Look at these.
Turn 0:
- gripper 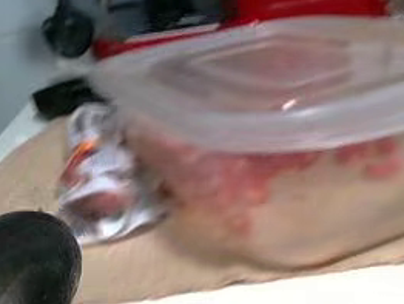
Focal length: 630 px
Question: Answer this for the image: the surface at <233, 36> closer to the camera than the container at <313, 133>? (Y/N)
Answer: N

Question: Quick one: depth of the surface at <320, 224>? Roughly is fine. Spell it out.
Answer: eight inches

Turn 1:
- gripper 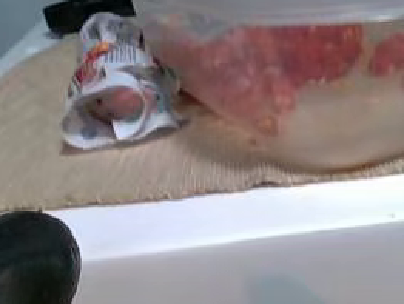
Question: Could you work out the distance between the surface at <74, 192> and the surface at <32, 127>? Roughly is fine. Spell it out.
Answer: three inches

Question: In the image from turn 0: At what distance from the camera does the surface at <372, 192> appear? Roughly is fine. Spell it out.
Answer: eight inches

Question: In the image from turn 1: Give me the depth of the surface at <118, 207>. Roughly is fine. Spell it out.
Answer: seven inches

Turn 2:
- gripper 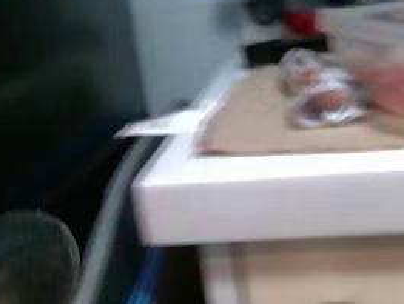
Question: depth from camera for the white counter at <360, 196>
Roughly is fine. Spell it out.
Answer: twelve inches

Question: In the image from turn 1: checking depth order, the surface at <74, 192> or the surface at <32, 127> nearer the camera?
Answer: the surface at <74, 192>

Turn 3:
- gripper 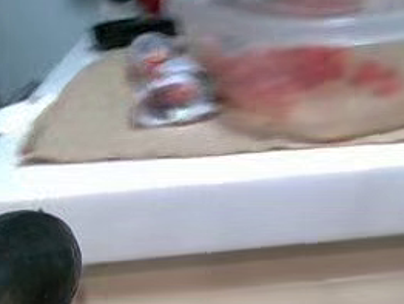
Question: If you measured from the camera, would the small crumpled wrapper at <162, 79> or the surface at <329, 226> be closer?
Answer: the surface at <329, 226>

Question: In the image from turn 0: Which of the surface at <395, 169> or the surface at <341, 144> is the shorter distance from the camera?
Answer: the surface at <341, 144>

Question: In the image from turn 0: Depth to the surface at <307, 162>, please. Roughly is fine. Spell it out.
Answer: seven inches

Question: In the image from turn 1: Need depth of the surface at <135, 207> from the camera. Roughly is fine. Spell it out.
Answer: seven inches

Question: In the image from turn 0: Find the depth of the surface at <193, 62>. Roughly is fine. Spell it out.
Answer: eleven inches

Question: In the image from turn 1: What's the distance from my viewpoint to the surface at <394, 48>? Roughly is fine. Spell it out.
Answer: six inches

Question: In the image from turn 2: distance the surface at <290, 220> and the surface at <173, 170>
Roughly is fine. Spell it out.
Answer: three inches

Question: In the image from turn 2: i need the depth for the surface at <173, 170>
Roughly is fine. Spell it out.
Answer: thirteen inches

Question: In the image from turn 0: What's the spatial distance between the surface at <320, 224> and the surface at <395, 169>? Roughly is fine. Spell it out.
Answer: one inch

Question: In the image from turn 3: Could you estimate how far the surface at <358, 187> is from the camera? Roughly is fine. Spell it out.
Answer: eleven inches

